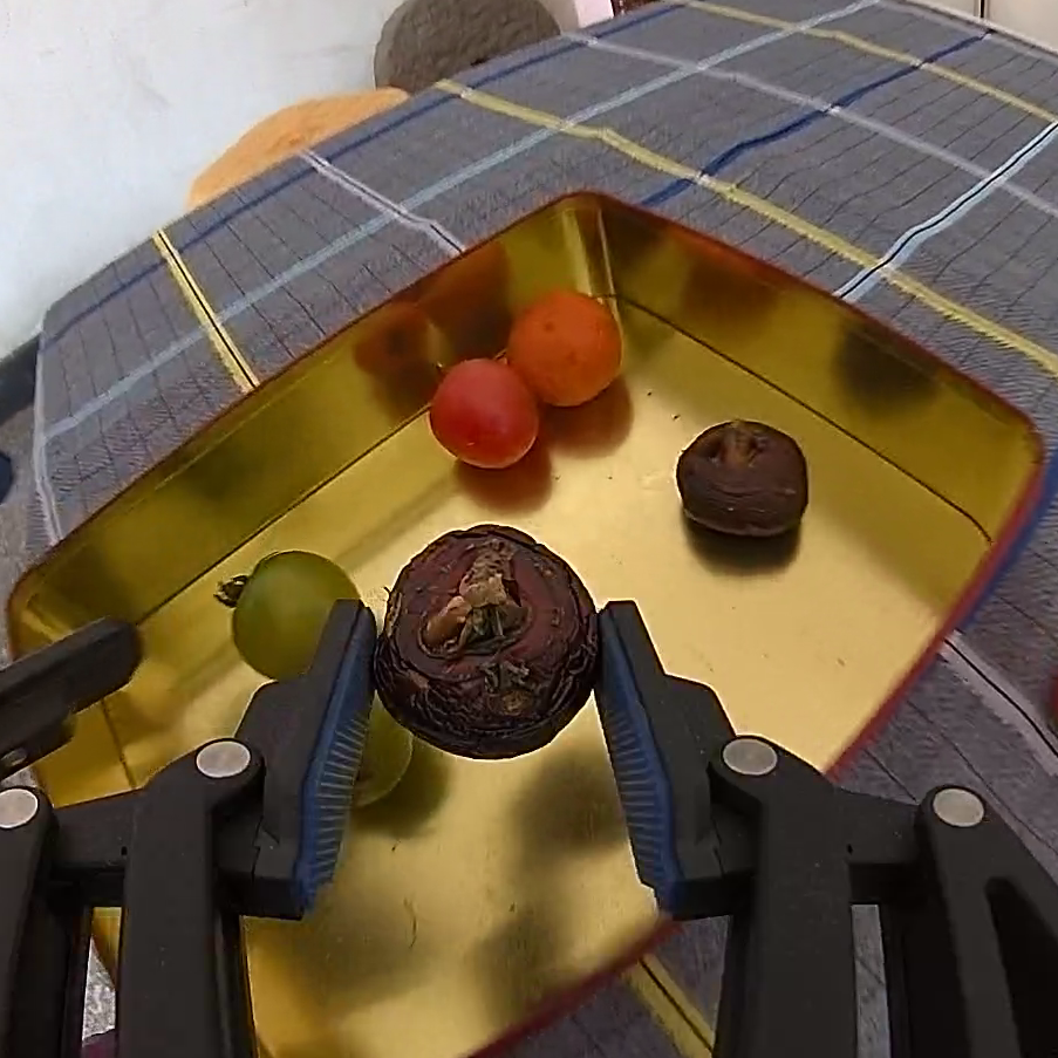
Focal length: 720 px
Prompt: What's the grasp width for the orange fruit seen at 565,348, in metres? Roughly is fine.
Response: 0.04 m

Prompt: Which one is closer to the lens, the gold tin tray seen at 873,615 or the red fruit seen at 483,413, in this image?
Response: the gold tin tray

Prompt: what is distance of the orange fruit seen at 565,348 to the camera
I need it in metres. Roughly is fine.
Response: 0.22 m

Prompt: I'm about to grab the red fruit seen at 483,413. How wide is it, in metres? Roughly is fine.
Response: 0.03 m

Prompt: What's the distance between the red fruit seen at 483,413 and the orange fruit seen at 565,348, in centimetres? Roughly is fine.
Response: 3 cm

